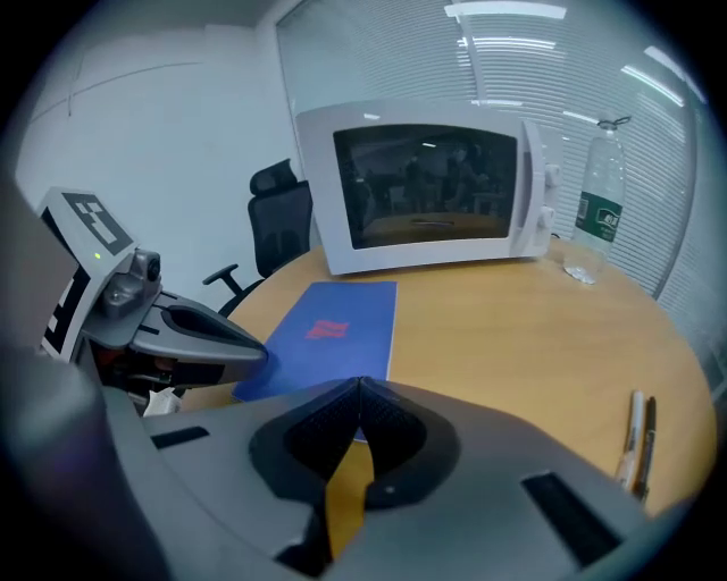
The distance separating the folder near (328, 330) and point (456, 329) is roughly six inches.
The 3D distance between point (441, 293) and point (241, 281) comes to forty-eight inches.
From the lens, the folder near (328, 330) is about eight inches away.
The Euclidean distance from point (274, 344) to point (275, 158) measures fifty-three inches.
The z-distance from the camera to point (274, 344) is seven inches.
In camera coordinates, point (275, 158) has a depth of thirty-seven inches.
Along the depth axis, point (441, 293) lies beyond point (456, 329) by two inches.
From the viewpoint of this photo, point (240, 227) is thirty-six inches away.
